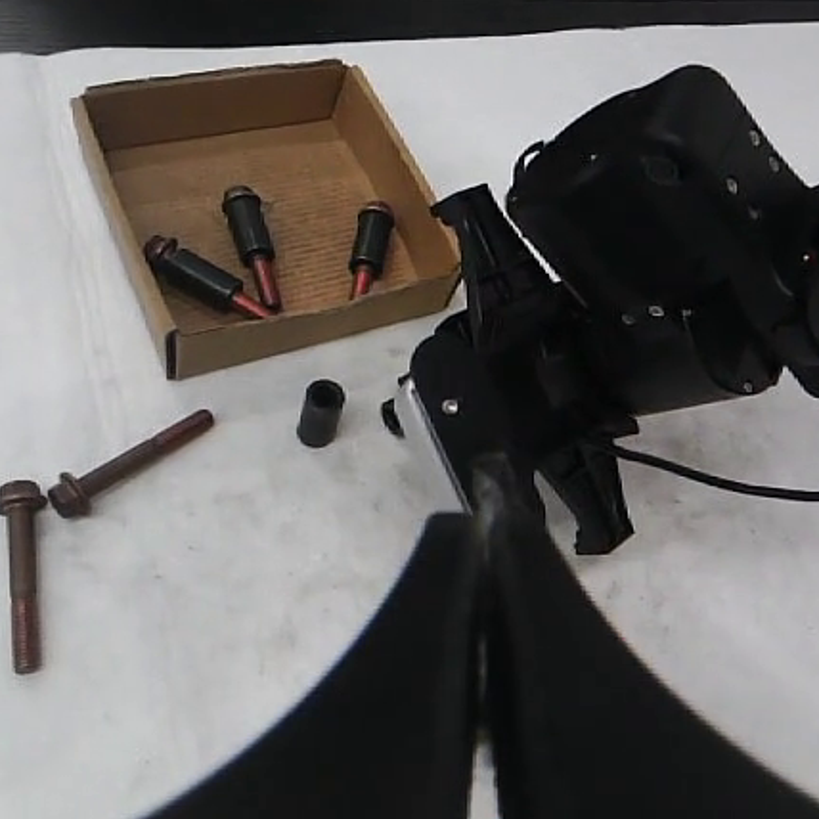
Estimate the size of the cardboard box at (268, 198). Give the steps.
Actual size ~ 15.7 cm
Endpoints: (115, 240), (412, 160)
Size in the image = sqrt((412 - 115)**2 + (240 - 160)**2) = 308 px
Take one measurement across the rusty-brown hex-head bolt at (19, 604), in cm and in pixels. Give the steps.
Actual size ~ 7.3 cm
Endpoints: (19, 481), (19, 672)
Size in the image = 672 - 481 = 191 px
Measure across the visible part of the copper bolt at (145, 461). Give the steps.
Actual size ~ 6.6 cm
Endpoints: (52, 504), (196, 438)
Size in the image = sqrt((196 - 52)**2 + (504 - 438)**2) = 158 px
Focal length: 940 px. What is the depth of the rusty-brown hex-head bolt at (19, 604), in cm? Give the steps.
Distance from the camera = focal length * actual size / size in the image = 940 * 7.3 / 191 = 35.9 cm
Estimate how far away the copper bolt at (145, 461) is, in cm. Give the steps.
Distance from the camera = focal length * actual size / size in the image = 940 * 6.6 / 158 = 39.3 cm
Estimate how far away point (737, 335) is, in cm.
30.5
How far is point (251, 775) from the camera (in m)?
0.064
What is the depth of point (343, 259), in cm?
50.7
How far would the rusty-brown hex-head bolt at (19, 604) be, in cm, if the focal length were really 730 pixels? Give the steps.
Distance from the camera = focal length * actual size / size in the image = 730 * 7.3 / 191 = 27.9 cm
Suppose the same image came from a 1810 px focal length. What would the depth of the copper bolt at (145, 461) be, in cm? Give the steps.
Distance from the camera = focal length * actual size / size in the image = 1810 * 6.6 / 158 = 75.6 cm
